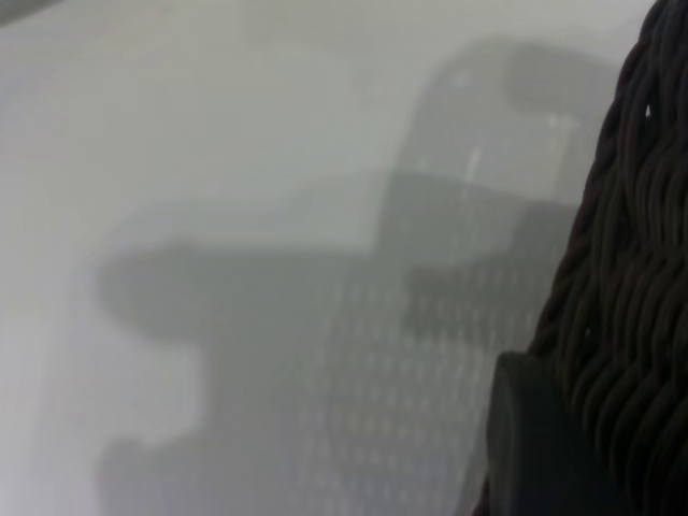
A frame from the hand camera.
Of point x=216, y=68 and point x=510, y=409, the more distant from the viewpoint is point x=216, y=68.
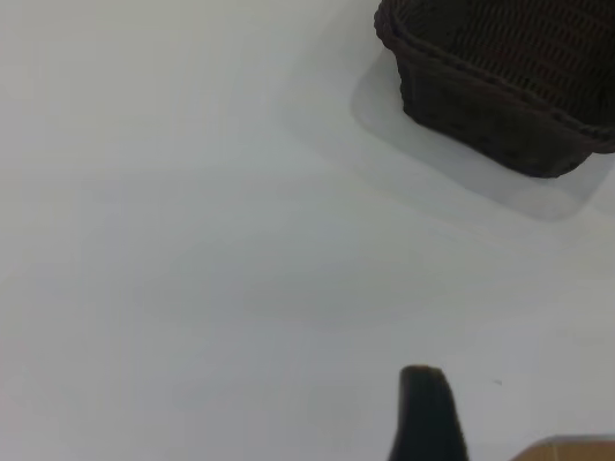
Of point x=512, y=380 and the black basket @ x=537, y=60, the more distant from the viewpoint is the black basket @ x=537, y=60.
